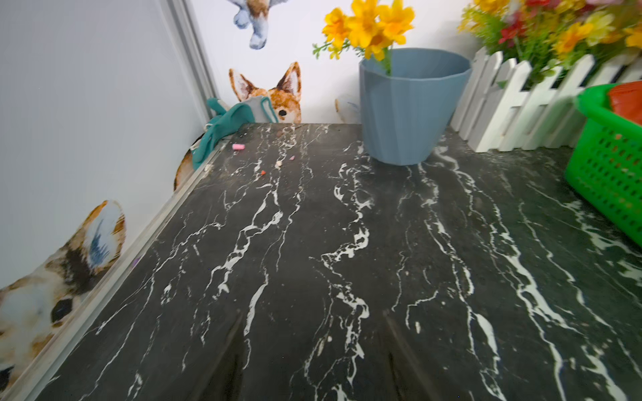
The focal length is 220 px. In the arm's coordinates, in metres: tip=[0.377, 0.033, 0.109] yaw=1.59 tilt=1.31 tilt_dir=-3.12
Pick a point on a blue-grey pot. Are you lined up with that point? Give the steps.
Blue-grey pot: at (410, 107)
Where the gripper would land if it went straight down: (320, 383)
Gap right in the picture ≈ 0.114 m
Gap up in the picture ≈ 0.226 m
Picture right, in the arm's axes = (cos(yaw), sin(yaw)) = (cos(1.59), sin(1.59)) = (-0.019, 1.000)
Picture up, in the arm's axes = (-sin(yaw), cos(yaw)) = (-1.000, -0.019)
Move = gap right * picture right + gap up * picture up = 0.114 * (-0.019, 1.000) + 0.226 * (-1.000, -0.019) = (-0.228, 0.110) m
Goal = tip + move = (0.377, 0.033) + (-0.228, 0.110) = (0.149, 0.143) m
Length of the move = sqrt((-0.228)^2 + 0.110^2) = 0.253 m
Lined up (within 0.02 m)? 0.253 >= 0.02, so no
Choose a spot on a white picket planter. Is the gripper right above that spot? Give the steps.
White picket planter: at (514, 104)
Where the gripper would land if it went straight down: (320, 383)
Gap right in the picture ≈ 0.273 m
Gap up in the picture ≈ 0.266 m
Picture right, in the arm's axes = (cos(yaw), sin(yaw)) = (cos(1.59), sin(1.59)) = (-0.019, 1.000)
Picture up, in the arm's axes = (-sin(yaw), cos(yaw)) = (-1.000, -0.019)
Move = gap right * picture right + gap up * picture up = 0.273 * (-0.019, 1.000) + 0.266 * (-1.000, -0.019) = (-0.271, 0.268) m
Goal = tip + move = (0.377, 0.033) + (-0.271, 0.268) = (0.106, 0.301) m
Length of the move = sqrt((-0.271)^2 + 0.268^2) = 0.381 m
Lined up (within 0.02 m)? 0.381 >= 0.02, so no
